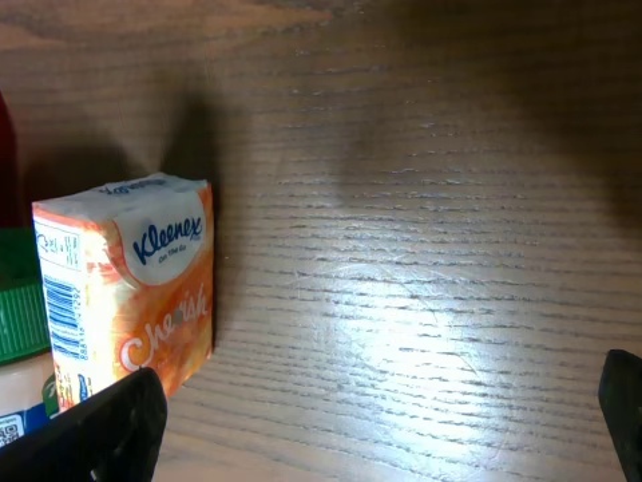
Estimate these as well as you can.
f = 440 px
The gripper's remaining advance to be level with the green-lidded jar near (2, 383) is 3 cm.
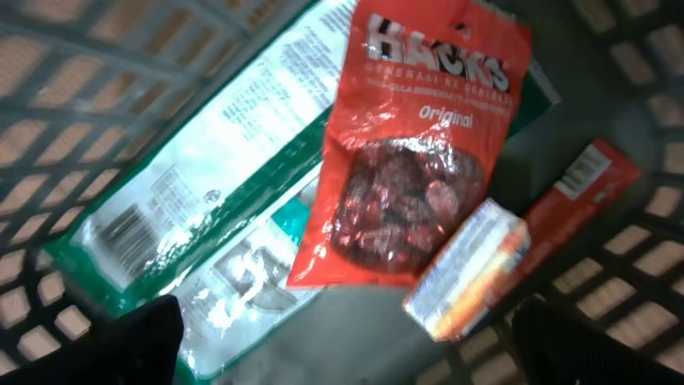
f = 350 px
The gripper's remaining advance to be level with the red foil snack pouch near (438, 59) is 11 cm.
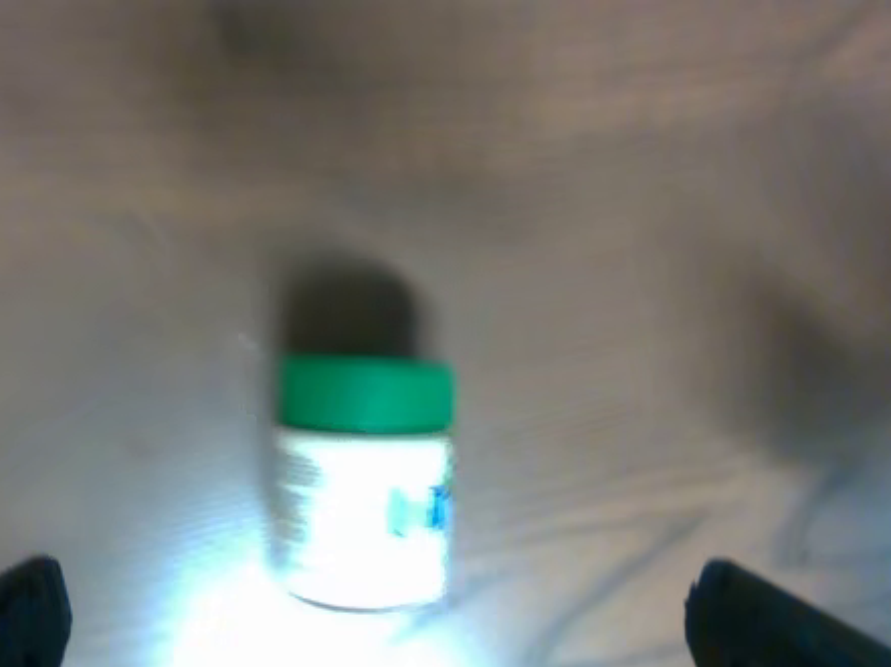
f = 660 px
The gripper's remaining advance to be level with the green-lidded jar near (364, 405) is 12 cm.
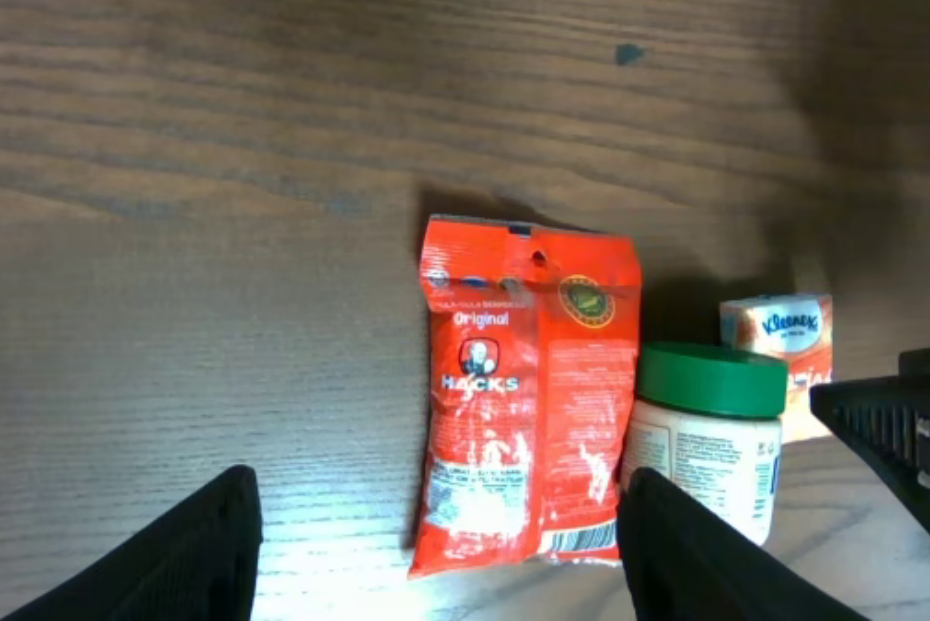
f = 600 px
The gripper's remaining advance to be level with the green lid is 14 cm.
